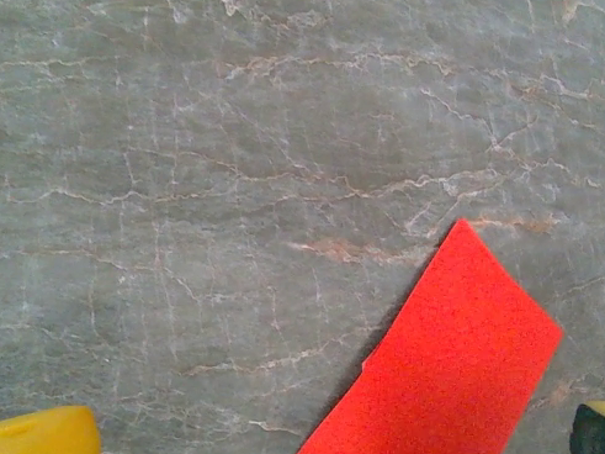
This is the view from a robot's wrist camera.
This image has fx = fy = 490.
- depth diff the surface at 498,249 - the surface at 115,384: 3.5 in
- the surface at 452,306 observed depth: 9.9 in
- the surface at 59,278 depth: 7.2 in
- direct distance the surface at 498,249–the surface at 452,306: 1.9 in
- the surface at 386,315 camera depth: 9.3 in
